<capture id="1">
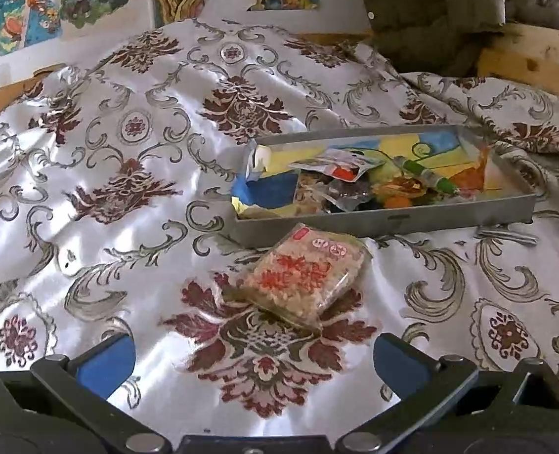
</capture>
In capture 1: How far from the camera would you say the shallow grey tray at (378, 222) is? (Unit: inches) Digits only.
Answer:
14.7
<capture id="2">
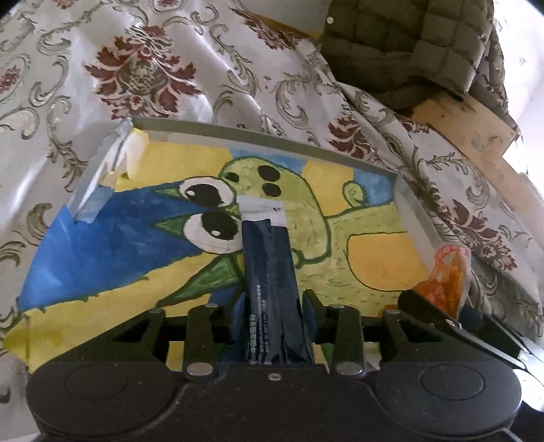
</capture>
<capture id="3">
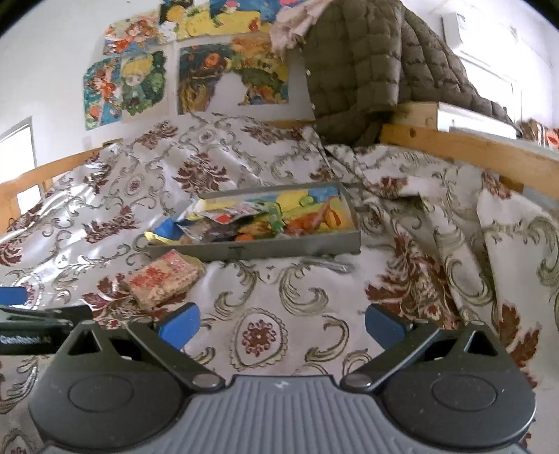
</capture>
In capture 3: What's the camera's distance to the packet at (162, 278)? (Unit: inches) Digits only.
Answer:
12.7
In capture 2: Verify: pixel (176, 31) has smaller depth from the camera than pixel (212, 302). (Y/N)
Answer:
N.
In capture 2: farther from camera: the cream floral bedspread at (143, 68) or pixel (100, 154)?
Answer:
cream floral bedspread at (143, 68)
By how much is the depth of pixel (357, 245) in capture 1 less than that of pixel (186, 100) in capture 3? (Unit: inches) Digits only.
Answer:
28.0
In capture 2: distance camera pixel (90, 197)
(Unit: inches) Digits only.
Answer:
6.1
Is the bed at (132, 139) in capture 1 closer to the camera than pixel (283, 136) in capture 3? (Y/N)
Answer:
Y.
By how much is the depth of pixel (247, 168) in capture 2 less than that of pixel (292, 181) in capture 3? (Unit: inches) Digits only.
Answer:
16.3
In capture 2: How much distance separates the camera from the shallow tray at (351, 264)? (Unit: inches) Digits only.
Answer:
9.1
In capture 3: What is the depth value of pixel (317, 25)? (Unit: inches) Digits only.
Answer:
27.5
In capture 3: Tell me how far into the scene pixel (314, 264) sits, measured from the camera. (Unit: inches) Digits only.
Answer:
14.2
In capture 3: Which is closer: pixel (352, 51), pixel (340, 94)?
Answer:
pixel (352, 51)
